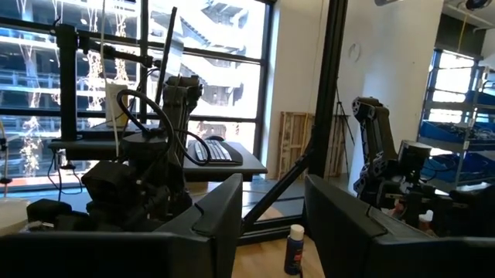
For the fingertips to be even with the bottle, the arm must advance 31.4 cm.
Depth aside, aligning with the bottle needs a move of 8.3 cm to the right and 29.9 cm down.
